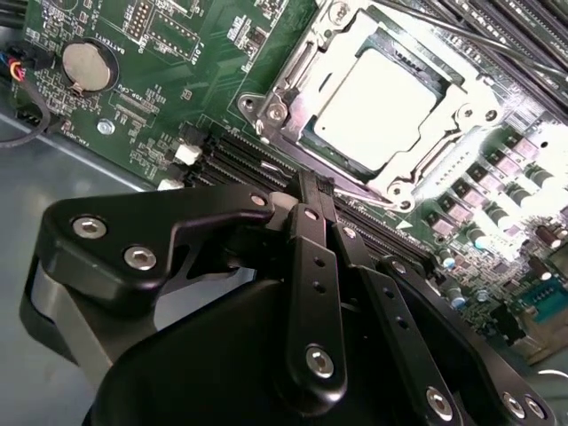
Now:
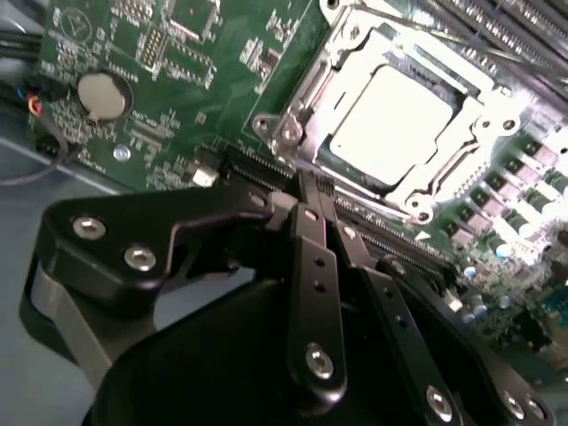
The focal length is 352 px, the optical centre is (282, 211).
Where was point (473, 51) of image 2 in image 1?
[458, 39]
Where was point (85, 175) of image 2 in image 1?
[68, 147]
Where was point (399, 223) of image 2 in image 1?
[381, 210]
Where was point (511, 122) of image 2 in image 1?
[494, 113]
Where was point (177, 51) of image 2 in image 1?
[164, 24]
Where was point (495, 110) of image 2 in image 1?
[478, 100]
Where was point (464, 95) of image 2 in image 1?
[448, 83]
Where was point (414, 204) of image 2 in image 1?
[396, 192]
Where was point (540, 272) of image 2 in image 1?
[518, 266]
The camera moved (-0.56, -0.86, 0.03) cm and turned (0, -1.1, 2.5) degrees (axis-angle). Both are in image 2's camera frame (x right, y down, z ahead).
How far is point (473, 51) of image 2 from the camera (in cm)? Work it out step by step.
In image 1: (458, 39)
Lens distortion: small
With the camera's turn undone = (458, 39) rotated by (0, 1.1, -2.5) degrees = (459, 30)
Shift in y = 30 - 51 = -21 px
Pixels from centre = 30 - 211 = -181 px
Depth = (focal length × move down - pixels from centre × move ahead) / shift = (352 × (-0.86) - (-181) × 0.03) / (-21) = (-302.72 - (-5.43)) / (-21) = -297.29 / (-21) = 14.2 cm
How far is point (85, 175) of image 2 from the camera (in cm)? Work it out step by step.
In image 1: (68, 147)
Lens distortion: small
With the camera's turn undone = (68, 147) rotated by (0, 1.1, -2.5) degrees = (75, 157)
Shift in y = 157 - 175 = -18 px
Pixels from centre = 157 - 211 = -54 px
Depth = (focal length × move down - pixels from centre × move ahead) / shift = (352 × (-0.86) - (-54) × 0.03) / (-18) = (-302.72 - (-1.62)) / (-18) = -301.1 / (-18) = 16.7 cm
